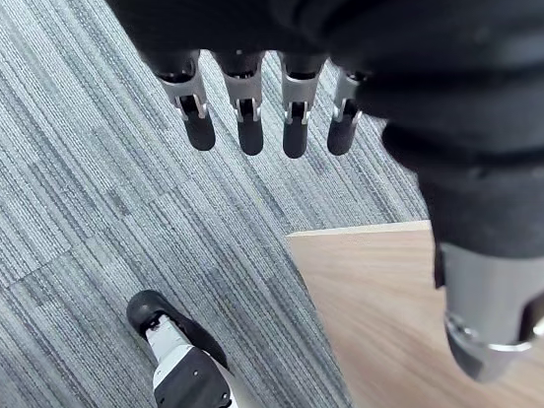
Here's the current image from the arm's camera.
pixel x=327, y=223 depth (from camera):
58 centimetres
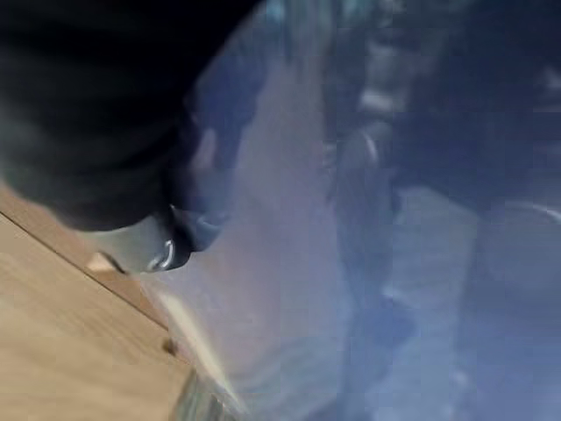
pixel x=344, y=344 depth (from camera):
11 centimetres
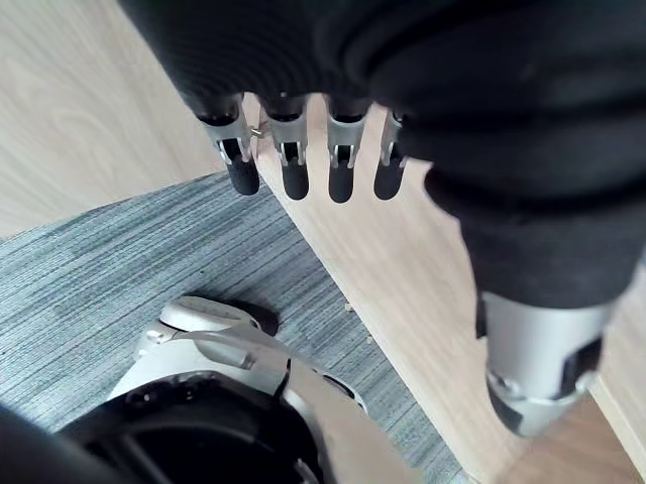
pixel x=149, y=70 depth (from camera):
29 centimetres
